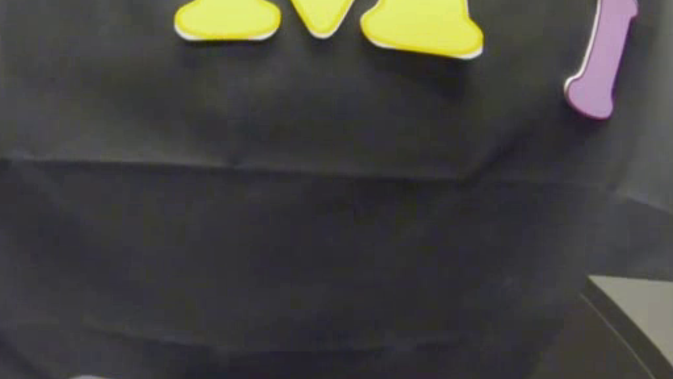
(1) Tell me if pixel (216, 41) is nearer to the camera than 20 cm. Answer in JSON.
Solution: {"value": false}
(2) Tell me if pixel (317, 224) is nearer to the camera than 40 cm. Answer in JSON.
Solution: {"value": false}
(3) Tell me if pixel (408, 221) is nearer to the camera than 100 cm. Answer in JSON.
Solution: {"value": true}
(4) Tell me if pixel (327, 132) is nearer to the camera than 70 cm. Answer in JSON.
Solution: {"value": true}
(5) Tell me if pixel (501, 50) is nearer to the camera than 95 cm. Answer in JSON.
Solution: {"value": true}
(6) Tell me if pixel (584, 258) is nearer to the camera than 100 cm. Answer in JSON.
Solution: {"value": true}
